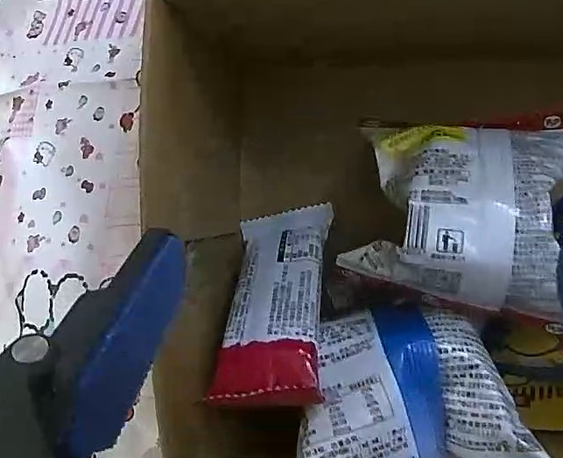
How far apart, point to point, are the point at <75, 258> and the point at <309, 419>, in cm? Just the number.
18.5
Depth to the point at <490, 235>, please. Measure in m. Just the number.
0.166
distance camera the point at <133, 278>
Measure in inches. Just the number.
4.0
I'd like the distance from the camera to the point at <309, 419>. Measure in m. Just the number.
0.180
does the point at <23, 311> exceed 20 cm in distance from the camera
Yes
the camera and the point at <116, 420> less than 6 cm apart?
No
